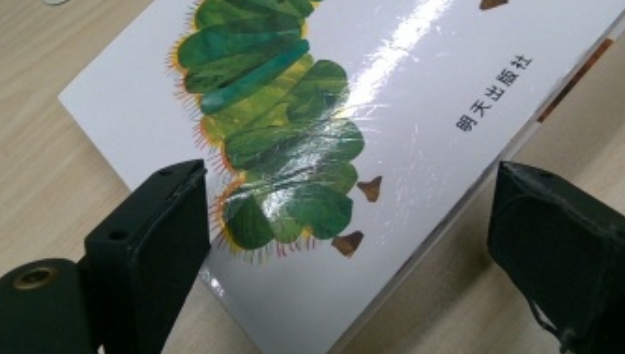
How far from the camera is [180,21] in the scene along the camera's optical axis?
13.5 cm

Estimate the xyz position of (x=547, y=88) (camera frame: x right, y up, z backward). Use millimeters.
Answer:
(53, 20, -90)

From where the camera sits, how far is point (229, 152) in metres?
0.106

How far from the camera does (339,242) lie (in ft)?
0.297

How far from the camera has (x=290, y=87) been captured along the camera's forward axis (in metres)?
0.109

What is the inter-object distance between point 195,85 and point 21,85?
105 millimetres

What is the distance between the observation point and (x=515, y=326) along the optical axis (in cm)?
9.4

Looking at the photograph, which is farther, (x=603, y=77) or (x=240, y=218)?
(x=603, y=77)

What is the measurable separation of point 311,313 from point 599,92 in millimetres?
106

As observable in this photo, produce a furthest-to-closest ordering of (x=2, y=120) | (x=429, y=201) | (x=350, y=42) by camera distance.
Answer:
(x=2, y=120) > (x=350, y=42) > (x=429, y=201)

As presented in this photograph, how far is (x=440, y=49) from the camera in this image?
0.100 metres

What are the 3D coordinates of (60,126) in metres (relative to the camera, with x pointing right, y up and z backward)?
(-0.097, 0.020, -0.156)

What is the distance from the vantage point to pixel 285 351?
0.276ft

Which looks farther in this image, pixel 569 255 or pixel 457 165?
pixel 457 165

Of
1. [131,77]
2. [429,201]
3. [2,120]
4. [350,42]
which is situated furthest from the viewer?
[2,120]

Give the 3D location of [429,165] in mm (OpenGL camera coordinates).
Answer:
(26, 3, -91)

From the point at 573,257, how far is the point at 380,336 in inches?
1.91

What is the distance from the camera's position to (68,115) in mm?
158

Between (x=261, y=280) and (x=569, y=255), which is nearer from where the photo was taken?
(x=569, y=255)

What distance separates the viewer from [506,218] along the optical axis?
3.36 inches

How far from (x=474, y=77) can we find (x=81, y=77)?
126 mm

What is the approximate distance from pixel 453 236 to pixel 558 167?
0.035 metres

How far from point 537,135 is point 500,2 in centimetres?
4.0
